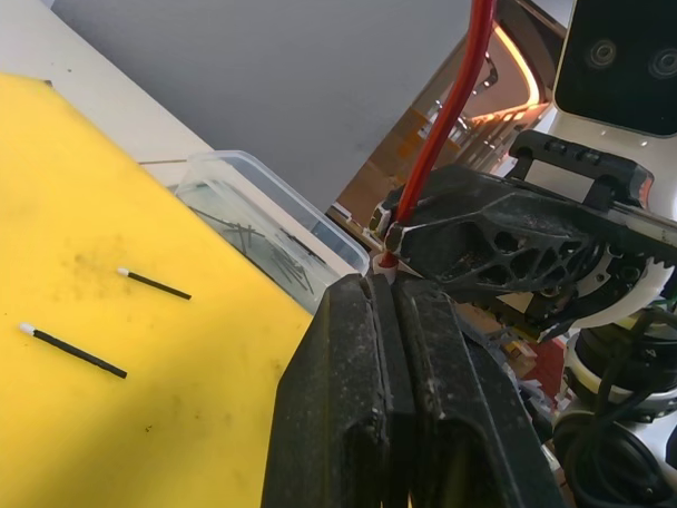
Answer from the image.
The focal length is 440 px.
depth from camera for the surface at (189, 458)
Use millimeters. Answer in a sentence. Measured from the camera, the surface at (189, 458) is 223 mm away.
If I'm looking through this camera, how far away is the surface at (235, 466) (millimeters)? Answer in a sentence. The surface at (235, 466) is at a depth of 236 mm.
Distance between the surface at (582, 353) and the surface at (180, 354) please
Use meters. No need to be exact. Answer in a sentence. From the surface at (582, 353) to the surface at (180, 354) it is 0.27 m.
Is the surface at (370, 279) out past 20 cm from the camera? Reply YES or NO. NO
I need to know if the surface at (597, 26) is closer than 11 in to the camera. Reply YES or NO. YES
